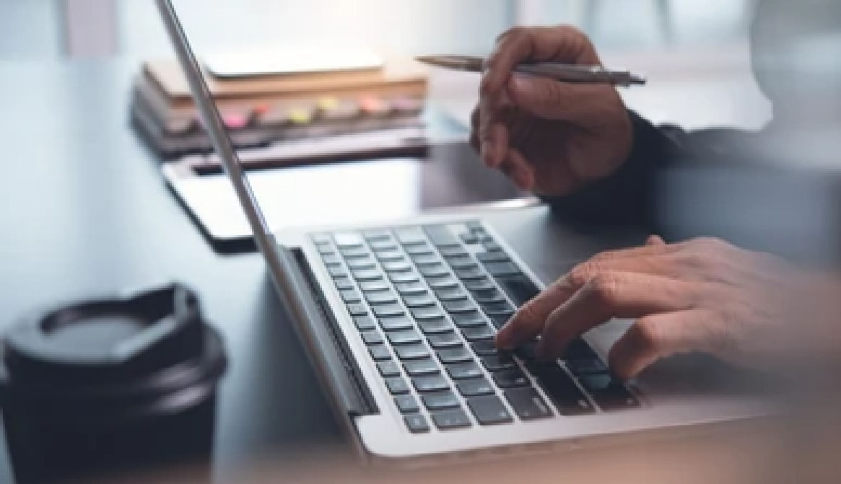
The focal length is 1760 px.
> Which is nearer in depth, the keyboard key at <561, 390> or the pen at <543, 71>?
The keyboard key.
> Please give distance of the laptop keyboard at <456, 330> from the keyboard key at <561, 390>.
8 centimetres.
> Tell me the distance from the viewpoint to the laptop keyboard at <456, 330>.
82 centimetres.
